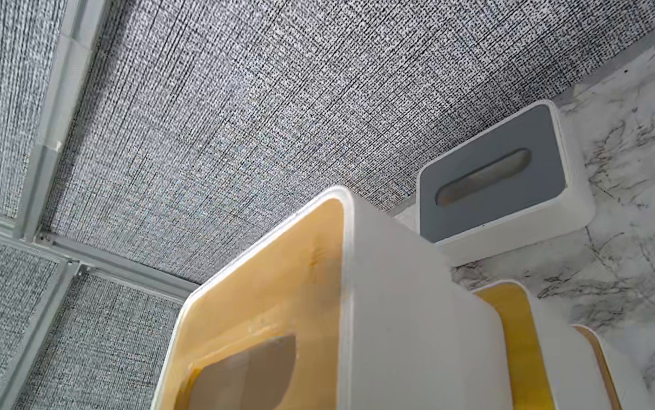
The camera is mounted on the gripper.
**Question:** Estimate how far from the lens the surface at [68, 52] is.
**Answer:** 43.3 centimeters

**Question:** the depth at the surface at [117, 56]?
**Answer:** 48.1 centimeters

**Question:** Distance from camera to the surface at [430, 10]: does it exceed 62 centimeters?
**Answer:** no

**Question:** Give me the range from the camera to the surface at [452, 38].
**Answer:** 44.5 centimeters

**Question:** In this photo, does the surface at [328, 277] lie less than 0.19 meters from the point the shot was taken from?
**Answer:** yes

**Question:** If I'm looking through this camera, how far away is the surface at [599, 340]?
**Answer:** 23.2 centimeters

